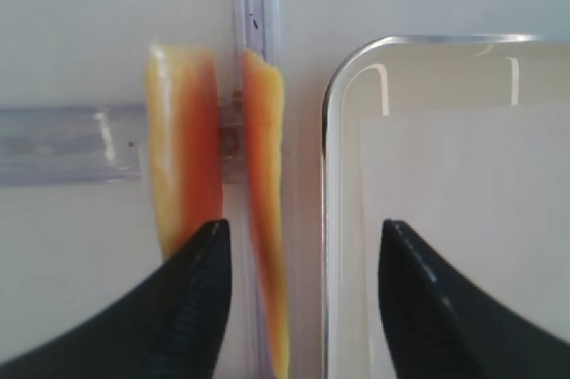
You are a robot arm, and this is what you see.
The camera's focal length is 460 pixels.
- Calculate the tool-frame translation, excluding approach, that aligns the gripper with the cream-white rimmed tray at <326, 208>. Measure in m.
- Shift 0.011 m right and 0.042 m down.
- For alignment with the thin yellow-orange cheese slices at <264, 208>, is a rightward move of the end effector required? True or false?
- False.
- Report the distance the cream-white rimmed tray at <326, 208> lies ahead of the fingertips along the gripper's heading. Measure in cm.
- About 8.5 cm along the axis.
